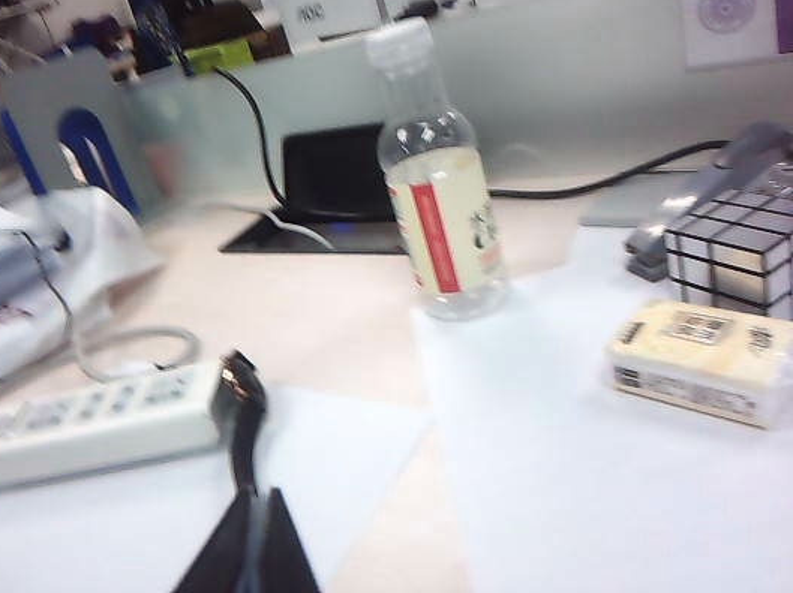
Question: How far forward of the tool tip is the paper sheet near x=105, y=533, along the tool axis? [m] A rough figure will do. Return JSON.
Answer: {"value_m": 0.18}

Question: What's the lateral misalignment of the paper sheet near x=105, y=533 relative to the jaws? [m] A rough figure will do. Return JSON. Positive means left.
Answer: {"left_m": 0.12}

